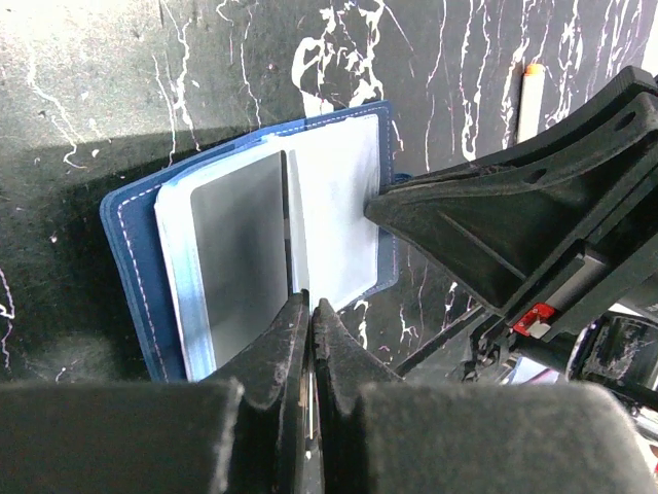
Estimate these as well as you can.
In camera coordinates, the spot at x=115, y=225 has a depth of 4.7 inches.
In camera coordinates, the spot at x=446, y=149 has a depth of 11.0 inches.
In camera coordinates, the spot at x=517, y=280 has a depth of 7.8 inches.
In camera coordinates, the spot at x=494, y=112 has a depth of 12.2 inches.
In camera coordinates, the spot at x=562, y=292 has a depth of 7.1 inches.
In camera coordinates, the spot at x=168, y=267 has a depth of 5.2 inches.
